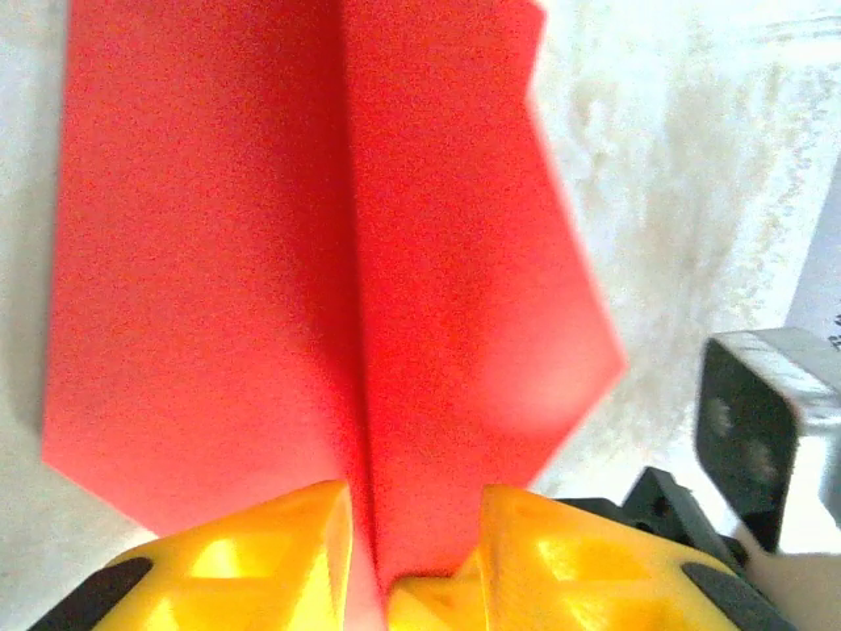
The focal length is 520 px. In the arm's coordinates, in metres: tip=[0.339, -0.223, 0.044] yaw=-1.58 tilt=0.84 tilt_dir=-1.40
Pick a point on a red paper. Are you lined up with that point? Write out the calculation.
Red paper: at (296, 303)
Where the gripper would land if it went straight down: (314, 446)
Offset right in the image ≈ -0.002 m
Offset up in the image ≈ 0.033 m
Image right, in the arm's axes = (cos(yaw), sin(yaw)) = (cos(-1.58), sin(-1.58)) = (-0.009, -1.000)
Image up, in the arm's axes = (-sin(yaw), cos(yaw)) = (1.000, -0.009)
Move = offset right × image right + offset up × image up = -0.002 × (-0.009, -1.000) + 0.033 × (1.000, -0.009) = (0.033, 0.002) m
New position = tip + move = (0.339, -0.223) + (0.033, 0.002) = (0.372, -0.221) m
Length of the move = √(0.033² + 0.002²) = 0.033 m
Lined up (within 0.02 m)? 0.033 ≥ 0.02, so no
